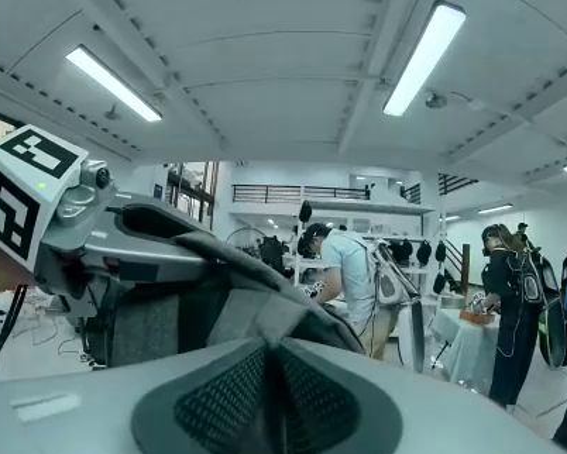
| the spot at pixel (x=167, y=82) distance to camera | 1.8 meters. |
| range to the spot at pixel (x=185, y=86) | 2.0 meters. |
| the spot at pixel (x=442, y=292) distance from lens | 2.5 meters. |
